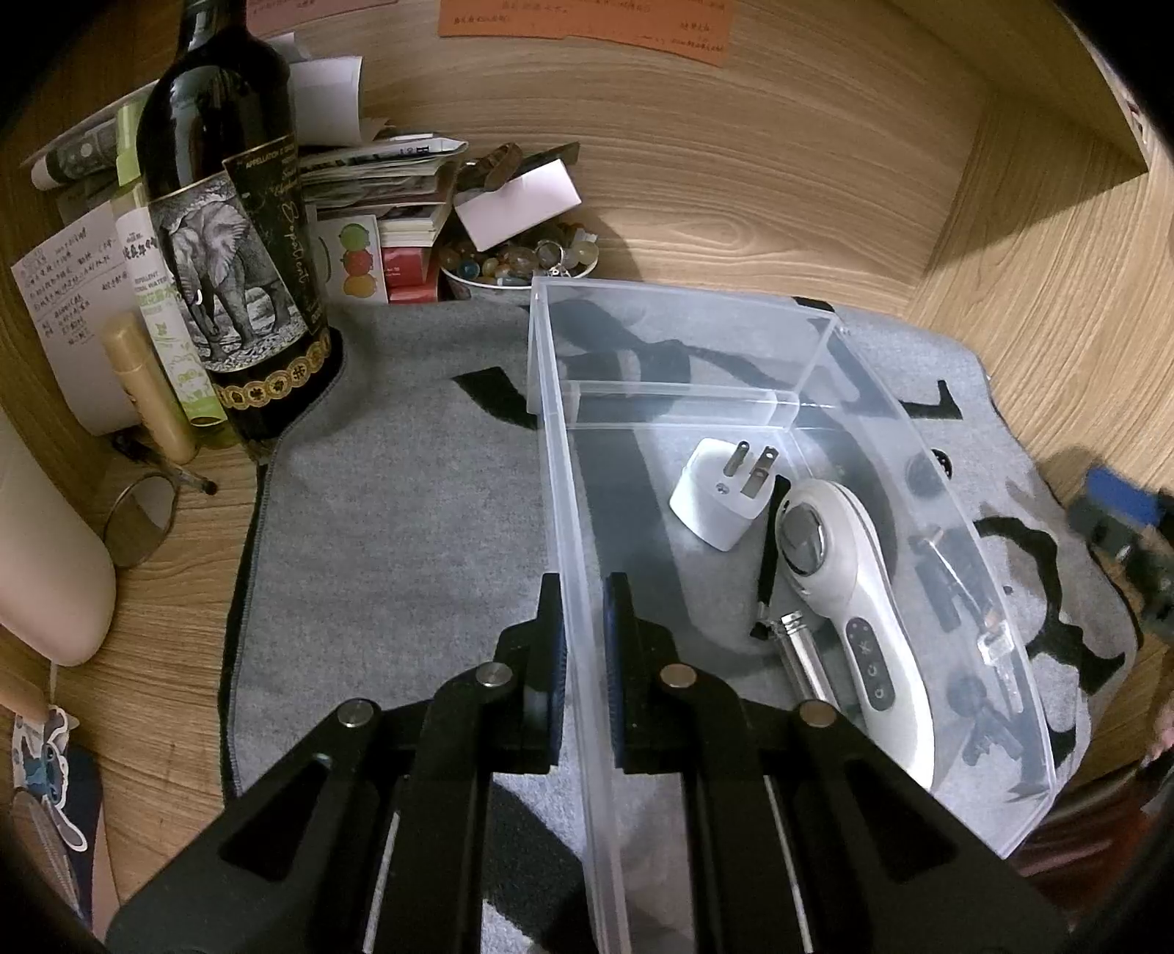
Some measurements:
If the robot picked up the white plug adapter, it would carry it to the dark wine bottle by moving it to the left in the frame.
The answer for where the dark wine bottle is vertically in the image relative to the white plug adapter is up.
